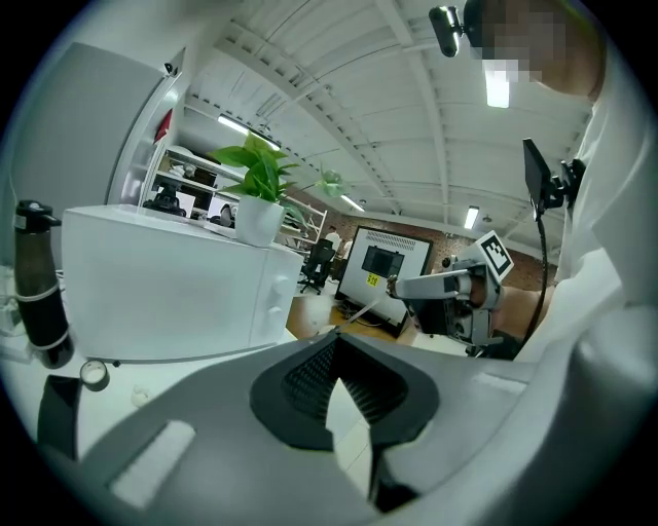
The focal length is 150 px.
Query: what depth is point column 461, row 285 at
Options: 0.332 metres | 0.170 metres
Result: 0.170 metres
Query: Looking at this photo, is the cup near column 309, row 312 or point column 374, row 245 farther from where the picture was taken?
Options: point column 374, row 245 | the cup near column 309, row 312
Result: point column 374, row 245
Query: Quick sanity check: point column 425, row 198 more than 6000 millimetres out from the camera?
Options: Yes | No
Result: No
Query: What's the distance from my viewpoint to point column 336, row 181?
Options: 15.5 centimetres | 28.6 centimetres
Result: 28.6 centimetres
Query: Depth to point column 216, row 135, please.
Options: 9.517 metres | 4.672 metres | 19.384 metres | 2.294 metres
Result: 2.294 metres
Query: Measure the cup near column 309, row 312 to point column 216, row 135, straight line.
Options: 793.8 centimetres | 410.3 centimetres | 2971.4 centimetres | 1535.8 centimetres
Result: 410.3 centimetres
